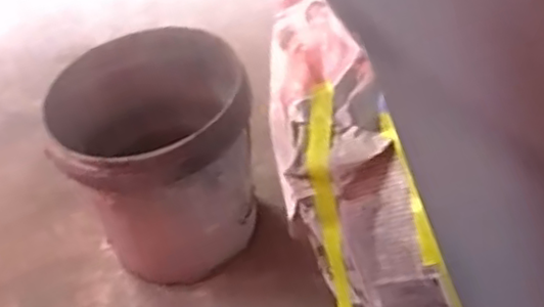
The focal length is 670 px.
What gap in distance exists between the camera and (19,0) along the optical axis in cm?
184.7

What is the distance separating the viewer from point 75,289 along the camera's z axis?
1.09 m

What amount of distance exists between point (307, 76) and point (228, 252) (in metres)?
0.49

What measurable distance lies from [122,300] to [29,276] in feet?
0.58

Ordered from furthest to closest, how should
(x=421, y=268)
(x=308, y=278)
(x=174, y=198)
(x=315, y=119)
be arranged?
1. (x=308, y=278)
2. (x=174, y=198)
3. (x=315, y=119)
4. (x=421, y=268)

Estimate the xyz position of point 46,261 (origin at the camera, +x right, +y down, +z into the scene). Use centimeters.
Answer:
(-38.3, 18.3, 113.4)

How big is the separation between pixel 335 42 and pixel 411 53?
0.15 m

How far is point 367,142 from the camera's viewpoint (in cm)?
51.9

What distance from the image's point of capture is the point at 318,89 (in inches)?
22.37

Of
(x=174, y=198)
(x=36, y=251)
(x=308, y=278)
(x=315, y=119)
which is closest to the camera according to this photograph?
(x=315, y=119)

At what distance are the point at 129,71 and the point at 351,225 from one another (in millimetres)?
620

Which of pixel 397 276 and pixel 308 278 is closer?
pixel 397 276

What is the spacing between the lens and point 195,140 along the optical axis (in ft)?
2.89

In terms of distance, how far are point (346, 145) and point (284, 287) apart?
21.83 inches

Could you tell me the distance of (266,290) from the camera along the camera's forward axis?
104.7 centimetres

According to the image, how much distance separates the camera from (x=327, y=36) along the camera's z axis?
0.58 m

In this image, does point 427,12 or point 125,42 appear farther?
point 125,42

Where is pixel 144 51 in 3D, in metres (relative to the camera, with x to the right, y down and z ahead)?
(-0.201, -0.160, 1.044)

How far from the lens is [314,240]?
59.2 cm

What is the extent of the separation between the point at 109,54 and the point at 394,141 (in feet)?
2.17

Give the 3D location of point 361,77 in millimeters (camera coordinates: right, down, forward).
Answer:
(74, -63, 547)

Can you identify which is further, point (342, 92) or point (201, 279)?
point (201, 279)

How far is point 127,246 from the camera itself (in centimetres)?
101.7
